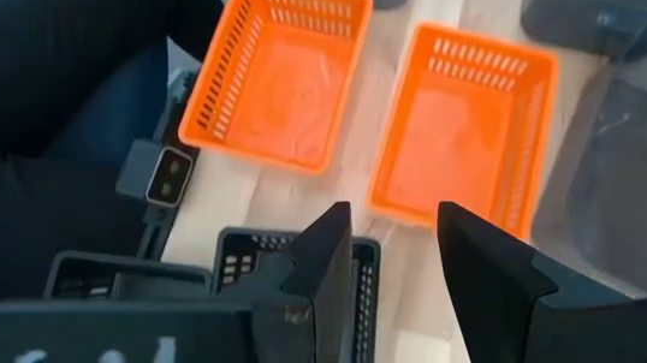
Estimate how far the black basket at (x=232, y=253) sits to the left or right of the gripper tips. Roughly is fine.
Estimate: 10 centimetres to the left.

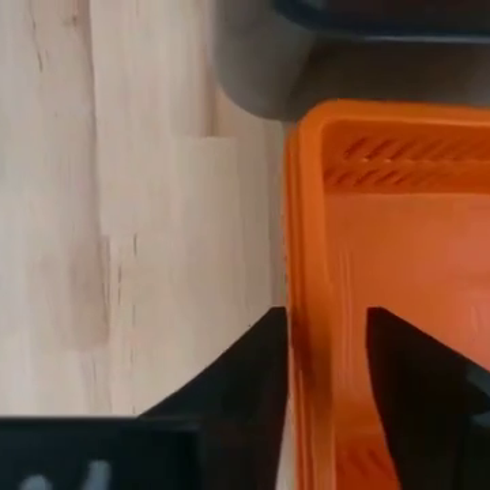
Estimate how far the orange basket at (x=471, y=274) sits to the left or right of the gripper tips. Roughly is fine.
Estimate: 7 centimetres to the right.

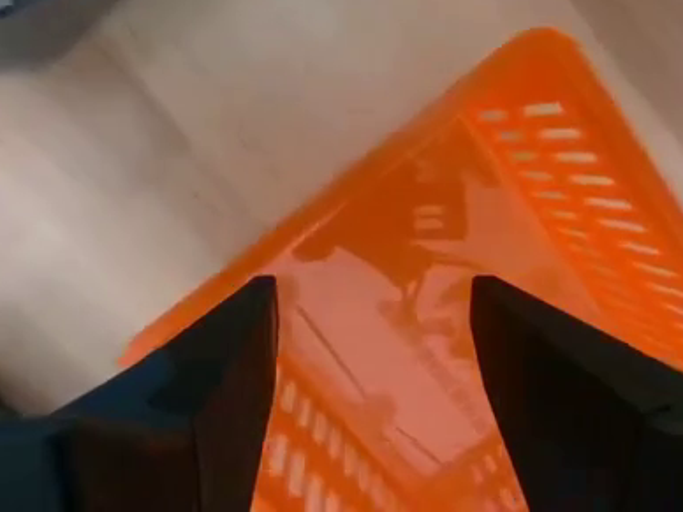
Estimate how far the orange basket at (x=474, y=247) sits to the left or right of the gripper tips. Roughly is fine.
Estimate: 3 centimetres to the right.

